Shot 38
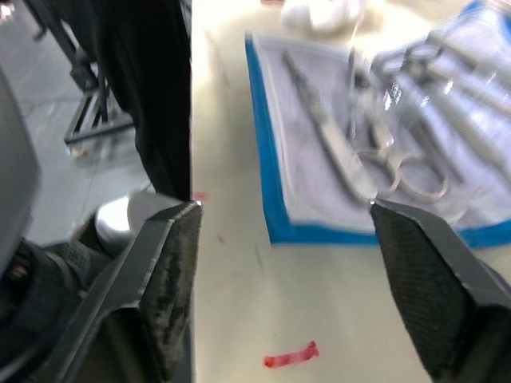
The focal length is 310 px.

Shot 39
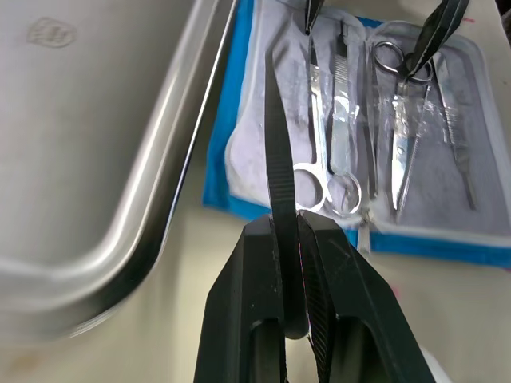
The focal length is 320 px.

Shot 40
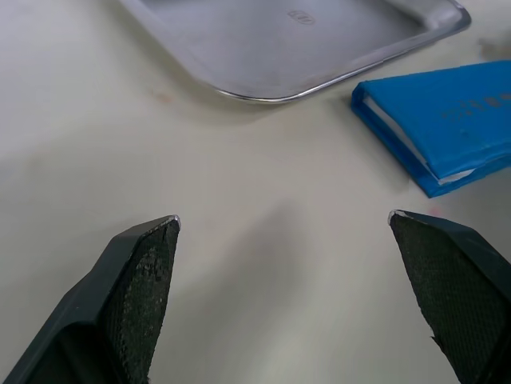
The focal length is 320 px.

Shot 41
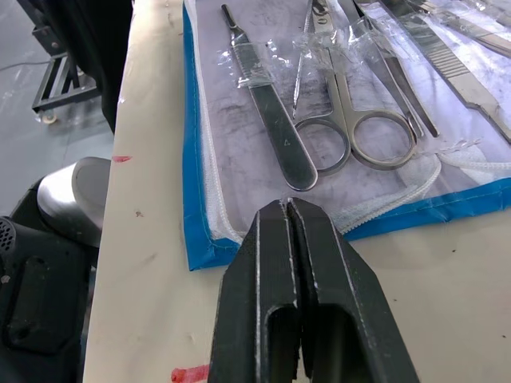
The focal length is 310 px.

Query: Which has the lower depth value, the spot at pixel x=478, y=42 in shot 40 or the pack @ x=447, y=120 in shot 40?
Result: pack @ x=447, y=120 in shot 40
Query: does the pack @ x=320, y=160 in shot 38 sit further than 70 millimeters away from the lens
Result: yes
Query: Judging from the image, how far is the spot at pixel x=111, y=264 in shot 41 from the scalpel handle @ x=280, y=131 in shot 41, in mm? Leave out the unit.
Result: 76
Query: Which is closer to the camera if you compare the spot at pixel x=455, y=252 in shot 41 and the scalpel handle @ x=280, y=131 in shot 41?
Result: spot at pixel x=455, y=252 in shot 41
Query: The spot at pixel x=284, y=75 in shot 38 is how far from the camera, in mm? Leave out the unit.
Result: 181
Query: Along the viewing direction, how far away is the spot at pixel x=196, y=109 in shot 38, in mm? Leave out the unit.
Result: 233
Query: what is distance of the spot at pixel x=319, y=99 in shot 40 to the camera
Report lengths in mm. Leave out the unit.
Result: 222
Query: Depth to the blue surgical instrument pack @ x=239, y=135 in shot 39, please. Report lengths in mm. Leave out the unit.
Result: 168
